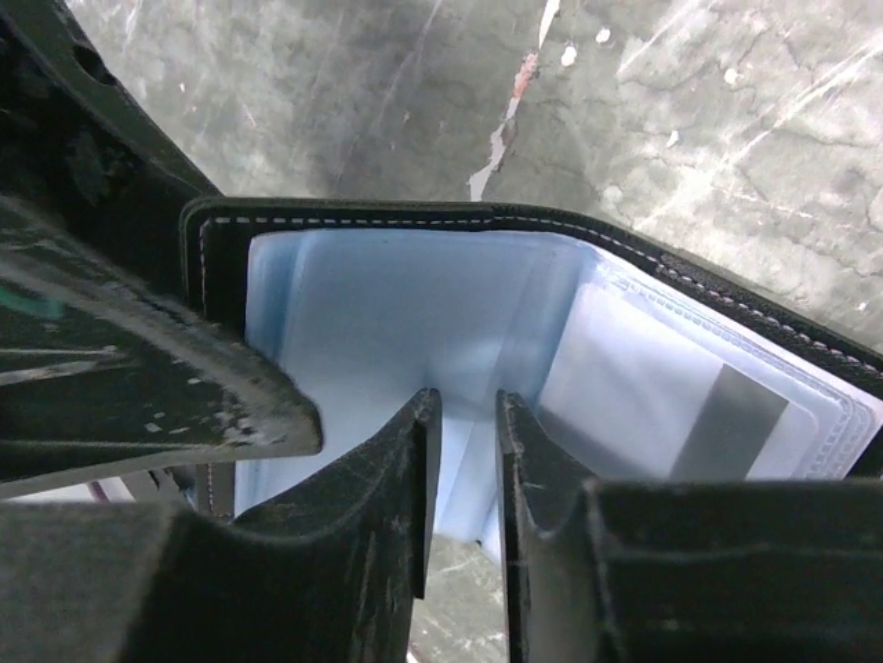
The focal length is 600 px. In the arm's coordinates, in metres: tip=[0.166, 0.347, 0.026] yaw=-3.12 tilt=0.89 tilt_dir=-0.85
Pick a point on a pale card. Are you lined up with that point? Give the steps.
Pale card: at (668, 401)
Spot straight below the gripper: (468, 403)
Error right in the picture: about 0.045 m
Error up in the picture: about 0.007 m
Picture right, in the arm's axes = (cos(yaw), sin(yaw)) = (cos(-3.12), sin(-3.12)) = (-1.000, -0.022)
Picture up, in the arm's axes = (-sin(yaw), cos(yaw)) = (0.022, -1.000)
Move = error right * picture right + error up * picture up = 0.045 * (-1.000, -0.022) + 0.007 * (0.022, -1.000) = (-0.045, -0.008) m
Target = tip + move = (0.166, 0.347) + (-0.045, -0.008) = (0.121, 0.339) m
Length of the move = sqrt((-0.045)^2 + (-0.008)^2) = 0.046 m
Lined up (within 0.02 m)? 0.046 >= 0.02, so no
